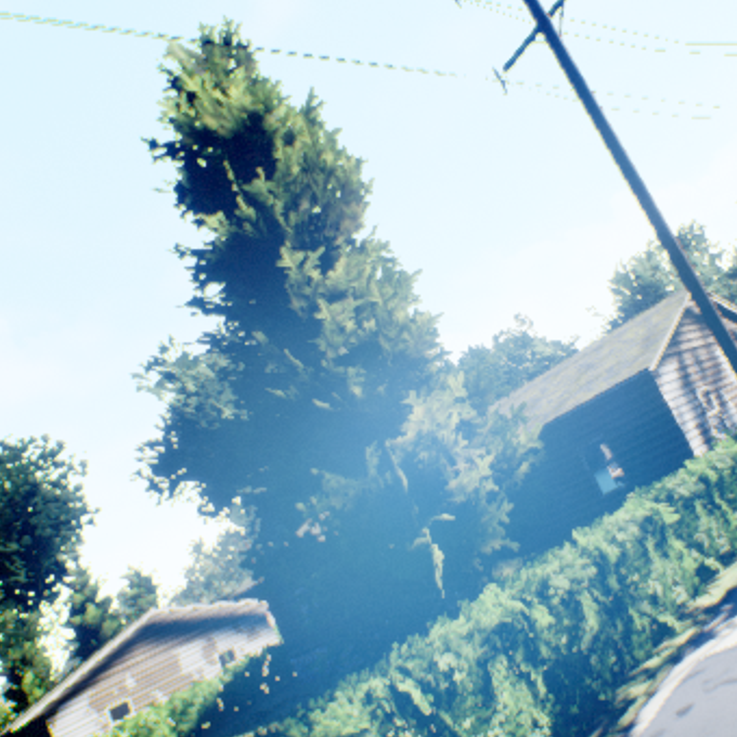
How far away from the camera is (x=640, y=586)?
1053 centimetres

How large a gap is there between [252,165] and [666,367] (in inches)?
531

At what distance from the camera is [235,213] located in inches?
815

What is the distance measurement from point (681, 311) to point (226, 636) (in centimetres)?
2764

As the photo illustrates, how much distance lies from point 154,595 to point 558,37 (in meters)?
62.5

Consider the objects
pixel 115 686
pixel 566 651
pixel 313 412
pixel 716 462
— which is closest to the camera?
pixel 566 651

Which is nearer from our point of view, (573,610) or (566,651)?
(566,651)

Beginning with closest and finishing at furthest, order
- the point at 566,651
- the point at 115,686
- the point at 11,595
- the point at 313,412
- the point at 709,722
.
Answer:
the point at 709,722 < the point at 566,651 < the point at 313,412 < the point at 115,686 < the point at 11,595

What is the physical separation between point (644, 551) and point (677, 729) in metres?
8.37

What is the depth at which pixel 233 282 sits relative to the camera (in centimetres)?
2122

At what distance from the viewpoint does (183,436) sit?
1777 inches

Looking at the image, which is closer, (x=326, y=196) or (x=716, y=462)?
(x=716, y=462)

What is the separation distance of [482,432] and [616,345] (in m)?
5.80

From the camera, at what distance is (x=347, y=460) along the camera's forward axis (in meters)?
19.3

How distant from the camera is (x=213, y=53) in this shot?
22.9m

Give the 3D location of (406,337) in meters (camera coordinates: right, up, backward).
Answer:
(1.12, 0.87, -18.94)

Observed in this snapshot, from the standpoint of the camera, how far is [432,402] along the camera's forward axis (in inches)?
684

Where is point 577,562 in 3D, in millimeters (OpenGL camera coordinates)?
(2985, -2745, -9514)

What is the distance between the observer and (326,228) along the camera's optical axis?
68.8 ft

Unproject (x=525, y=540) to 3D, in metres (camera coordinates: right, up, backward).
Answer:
(4.58, -4.95, -19.56)

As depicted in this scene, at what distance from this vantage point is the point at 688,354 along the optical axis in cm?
1970

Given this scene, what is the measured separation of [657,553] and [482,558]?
7005 mm

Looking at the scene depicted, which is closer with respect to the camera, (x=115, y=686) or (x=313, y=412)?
(x=313, y=412)
